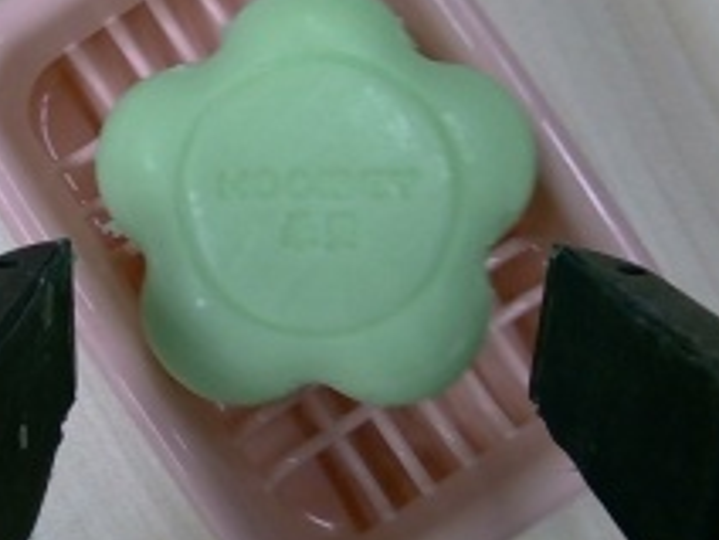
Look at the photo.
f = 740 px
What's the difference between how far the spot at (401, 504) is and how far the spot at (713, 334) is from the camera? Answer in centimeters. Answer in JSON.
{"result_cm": 5.7}
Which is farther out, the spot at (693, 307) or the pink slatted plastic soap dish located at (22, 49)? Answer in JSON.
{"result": "pink slatted plastic soap dish located at (22, 49)"}
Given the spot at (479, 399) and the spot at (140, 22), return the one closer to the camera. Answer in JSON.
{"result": "spot at (140, 22)"}
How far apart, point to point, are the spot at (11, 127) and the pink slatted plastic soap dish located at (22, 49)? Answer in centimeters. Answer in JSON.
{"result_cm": 1.3}
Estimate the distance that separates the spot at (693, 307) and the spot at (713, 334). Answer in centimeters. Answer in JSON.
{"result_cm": 0.7}
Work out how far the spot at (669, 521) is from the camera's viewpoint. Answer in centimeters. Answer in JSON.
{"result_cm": 8.0}
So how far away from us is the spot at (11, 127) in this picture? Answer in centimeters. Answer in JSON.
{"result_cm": 11.8}
